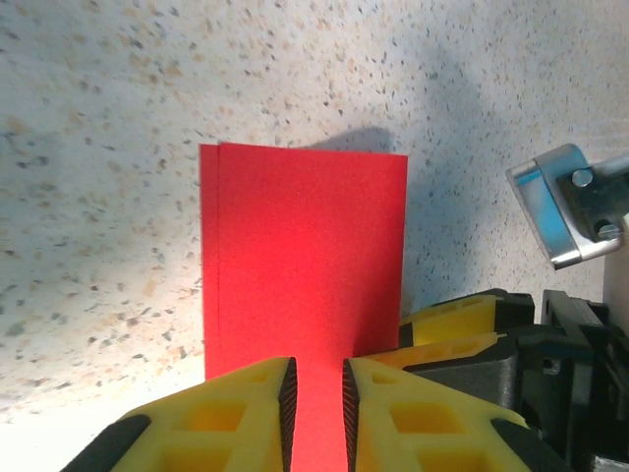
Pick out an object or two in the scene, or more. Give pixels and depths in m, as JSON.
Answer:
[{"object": "paper", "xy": [310, 265], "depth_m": 0.154}]

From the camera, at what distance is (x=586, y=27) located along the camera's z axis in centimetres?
31.5

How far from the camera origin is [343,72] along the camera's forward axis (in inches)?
6.26

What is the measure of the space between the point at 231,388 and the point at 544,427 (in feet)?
0.37

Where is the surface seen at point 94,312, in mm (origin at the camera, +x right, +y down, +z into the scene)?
(-65, 23, 112)

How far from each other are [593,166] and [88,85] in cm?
16.1

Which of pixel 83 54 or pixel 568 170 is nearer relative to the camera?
pixel 83 54

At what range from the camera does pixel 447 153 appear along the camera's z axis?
213 mm

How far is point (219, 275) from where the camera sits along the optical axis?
0.14 metres

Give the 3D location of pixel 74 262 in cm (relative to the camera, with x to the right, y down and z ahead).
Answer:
(-6.8, 0.7, 10.7)

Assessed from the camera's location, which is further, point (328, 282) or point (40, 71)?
point (328, 282)

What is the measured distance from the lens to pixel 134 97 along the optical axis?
0.11 metres

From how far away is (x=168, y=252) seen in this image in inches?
4.86

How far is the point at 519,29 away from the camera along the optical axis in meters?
0.25

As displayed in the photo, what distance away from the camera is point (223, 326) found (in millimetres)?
138

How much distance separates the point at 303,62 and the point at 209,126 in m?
0.05

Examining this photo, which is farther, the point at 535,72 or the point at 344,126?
the point at 535,72
